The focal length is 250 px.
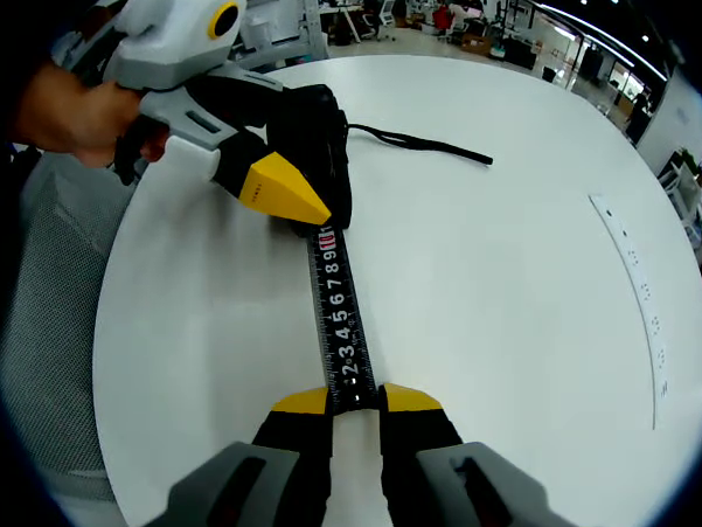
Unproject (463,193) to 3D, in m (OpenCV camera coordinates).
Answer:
(0.090, -0.057, 0.179)

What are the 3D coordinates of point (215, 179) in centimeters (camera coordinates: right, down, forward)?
(-7.3, -4.5, 11.3)

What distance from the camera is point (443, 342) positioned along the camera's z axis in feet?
0.42

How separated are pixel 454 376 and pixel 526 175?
7.95 inches

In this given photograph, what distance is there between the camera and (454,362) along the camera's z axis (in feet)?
0.40

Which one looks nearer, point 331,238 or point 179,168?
point 331,238

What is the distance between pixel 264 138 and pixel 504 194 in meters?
0.25

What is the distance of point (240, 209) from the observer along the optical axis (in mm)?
190

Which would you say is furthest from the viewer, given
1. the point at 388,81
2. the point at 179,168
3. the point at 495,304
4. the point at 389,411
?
the point at 388,81

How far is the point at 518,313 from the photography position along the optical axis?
5.17 inches

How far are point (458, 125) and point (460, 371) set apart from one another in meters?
0.25

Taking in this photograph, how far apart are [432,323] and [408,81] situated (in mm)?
354

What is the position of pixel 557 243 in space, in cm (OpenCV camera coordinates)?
(17.1, -1.8, 15.2)

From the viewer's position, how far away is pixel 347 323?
0.397 feet

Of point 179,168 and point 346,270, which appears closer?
point 346,270

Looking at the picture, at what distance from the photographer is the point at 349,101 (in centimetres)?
26.4

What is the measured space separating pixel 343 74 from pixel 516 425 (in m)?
0.48

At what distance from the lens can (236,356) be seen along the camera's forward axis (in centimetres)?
13.4

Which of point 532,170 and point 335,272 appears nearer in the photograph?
point 335,272

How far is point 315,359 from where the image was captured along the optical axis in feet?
0.43

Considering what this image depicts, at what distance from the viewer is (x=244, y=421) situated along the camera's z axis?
115mm

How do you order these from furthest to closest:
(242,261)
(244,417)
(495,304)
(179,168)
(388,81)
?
(388,81), (179,168), (242,261), (495,304), (244,417)

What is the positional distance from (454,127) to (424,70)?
216 millimetres
